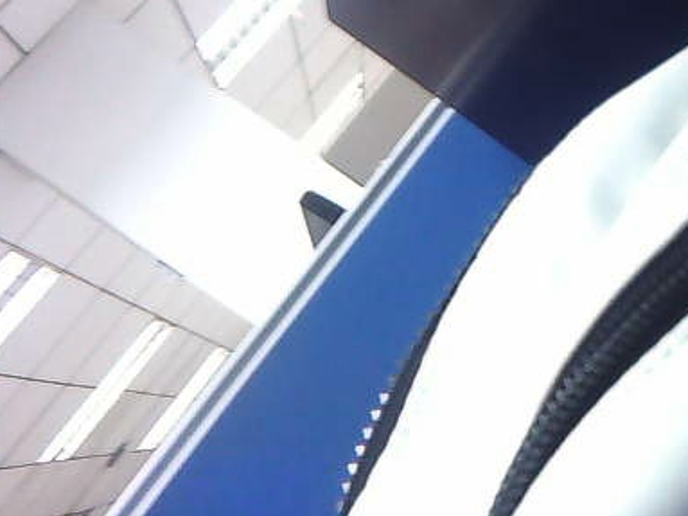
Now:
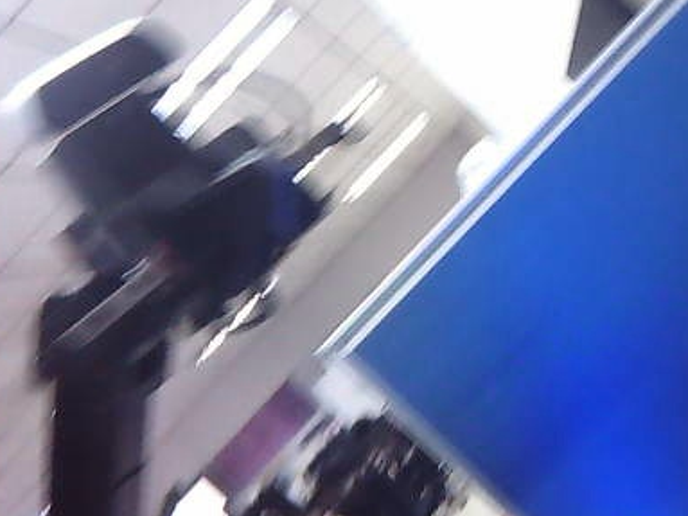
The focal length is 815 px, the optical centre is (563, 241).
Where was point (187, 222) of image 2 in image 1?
out of view
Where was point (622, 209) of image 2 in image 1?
[342, 424]
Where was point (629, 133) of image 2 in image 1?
[339, 346]
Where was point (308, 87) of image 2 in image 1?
[74, 346]
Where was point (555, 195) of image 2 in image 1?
[267, 423]
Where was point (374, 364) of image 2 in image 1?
out of view
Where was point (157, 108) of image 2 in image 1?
out of view
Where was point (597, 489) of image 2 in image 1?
out of view
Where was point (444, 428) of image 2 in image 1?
out of view
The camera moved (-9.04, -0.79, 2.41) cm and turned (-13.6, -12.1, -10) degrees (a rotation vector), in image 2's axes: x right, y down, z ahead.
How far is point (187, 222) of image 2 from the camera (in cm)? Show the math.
Same point in image 1: out of view, so can't triangulate
Estimated depth ≈ 37.8 cm
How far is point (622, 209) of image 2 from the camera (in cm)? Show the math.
Same point in image 1: (342, 424)
Lens distortion: small
With the camera's turn undone = (342, 424) rotated by (13.6, 12.1, 10) degrees = (511, 201)
Disparity in x = 511 − 622 = -111 px
Pixels from centre = 511 − 563 = -52 px
Depth = (focal length × move right − pixels from centre × move ahead) / disparity = (815 × (-9.04) − (-52) × 2.41) / (-111) = (-7367.6 − (-125.32)) / (-111) = -7242.28 / (-111) = 65.2 cm
